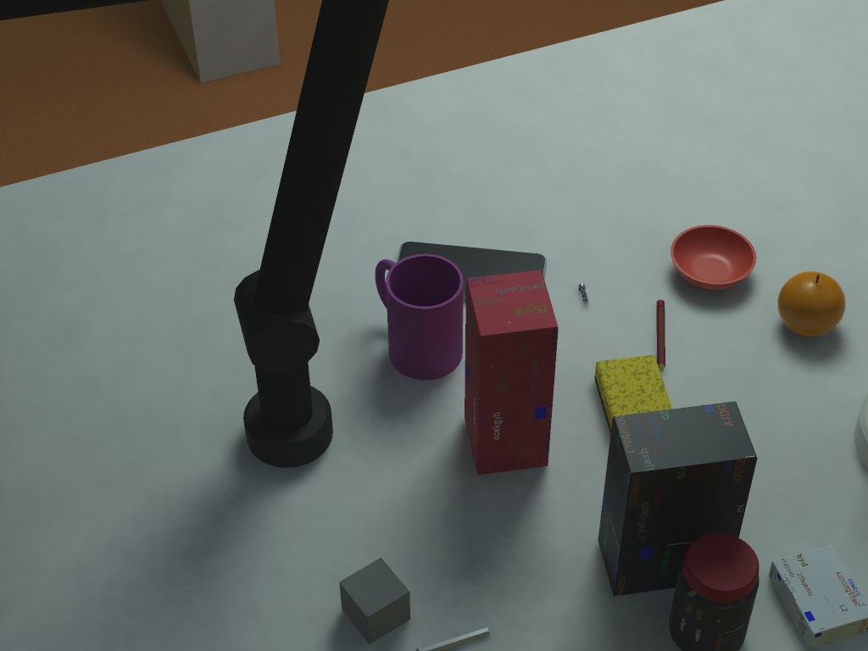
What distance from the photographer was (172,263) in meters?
1.625

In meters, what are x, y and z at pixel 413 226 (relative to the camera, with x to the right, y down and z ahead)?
(-0.022, -0.106, 1.661)

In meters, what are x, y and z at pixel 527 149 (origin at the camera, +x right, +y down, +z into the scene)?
(0.105, -0.198, 1.746)

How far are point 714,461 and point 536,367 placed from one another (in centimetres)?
18.7

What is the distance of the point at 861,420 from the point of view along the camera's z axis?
1432 mm

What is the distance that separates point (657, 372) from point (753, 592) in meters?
0.298

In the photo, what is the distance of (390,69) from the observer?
10.063 feet

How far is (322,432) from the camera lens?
4.680 ft

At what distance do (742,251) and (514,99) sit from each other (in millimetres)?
354

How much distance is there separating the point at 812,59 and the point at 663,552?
0.795 metres

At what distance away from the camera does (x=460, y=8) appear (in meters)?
3.206

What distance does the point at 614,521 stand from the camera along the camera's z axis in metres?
1.296

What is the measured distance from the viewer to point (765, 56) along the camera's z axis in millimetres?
1860

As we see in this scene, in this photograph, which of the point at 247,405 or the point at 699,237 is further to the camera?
the point at 699,237

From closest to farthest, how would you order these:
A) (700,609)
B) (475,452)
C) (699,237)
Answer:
(700,609)
(475,452)
(699,237)

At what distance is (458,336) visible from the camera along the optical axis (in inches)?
58.78

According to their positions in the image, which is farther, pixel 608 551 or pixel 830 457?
pixel 830 457
